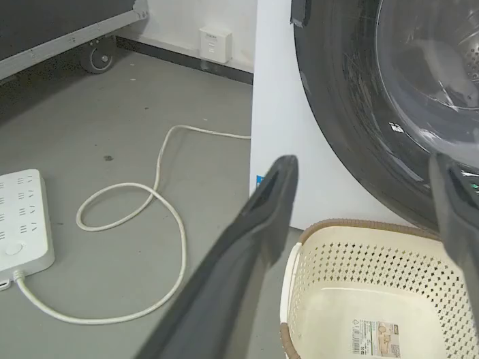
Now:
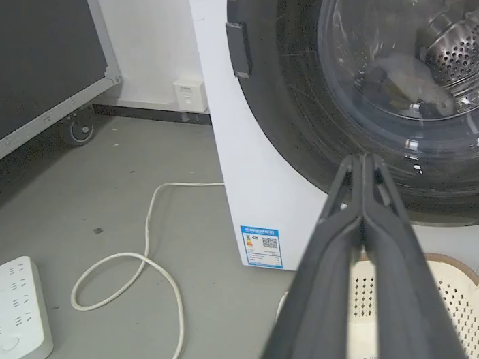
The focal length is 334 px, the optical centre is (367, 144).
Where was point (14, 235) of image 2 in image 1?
[24, 147]
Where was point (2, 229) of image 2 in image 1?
[12, 140]
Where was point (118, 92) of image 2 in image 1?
[141, 28]
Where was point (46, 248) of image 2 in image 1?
[55, 165]
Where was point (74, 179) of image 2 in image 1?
[89, 105]
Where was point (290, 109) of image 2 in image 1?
[337, 68]
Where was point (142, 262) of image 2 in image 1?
[150, 195]
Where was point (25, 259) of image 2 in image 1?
[34, 172]
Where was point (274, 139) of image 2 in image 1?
[314, 94]
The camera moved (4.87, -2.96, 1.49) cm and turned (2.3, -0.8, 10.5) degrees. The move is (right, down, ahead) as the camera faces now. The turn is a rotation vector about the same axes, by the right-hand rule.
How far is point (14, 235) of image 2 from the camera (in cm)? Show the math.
Same point in image 1: (24, 147)
Lens distortion: too large to triangulate
Depth by eye ≈ 72.2 cm
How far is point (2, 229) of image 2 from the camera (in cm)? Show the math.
Same point in image 1: (12, 140)
Lens distortion: too large to triangulate
Depth by eye ≈ 73.3 cm
